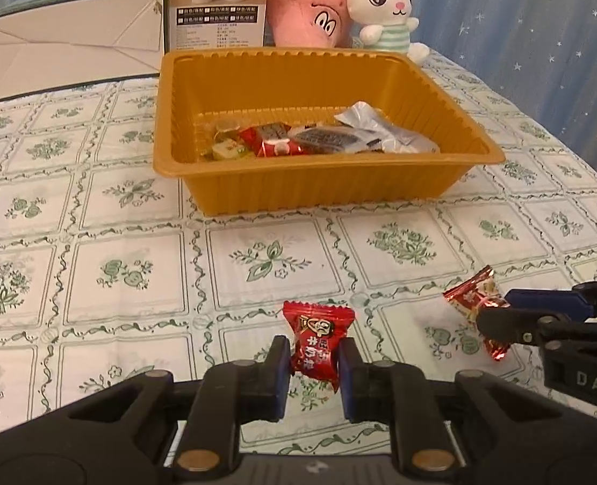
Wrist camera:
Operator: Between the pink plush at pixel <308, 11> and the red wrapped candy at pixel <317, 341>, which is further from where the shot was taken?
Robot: The pink plush
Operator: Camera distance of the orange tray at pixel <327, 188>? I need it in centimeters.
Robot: Roughly 29.4cm
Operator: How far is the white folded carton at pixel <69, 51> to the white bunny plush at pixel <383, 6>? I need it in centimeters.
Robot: Roughly 42.9cm
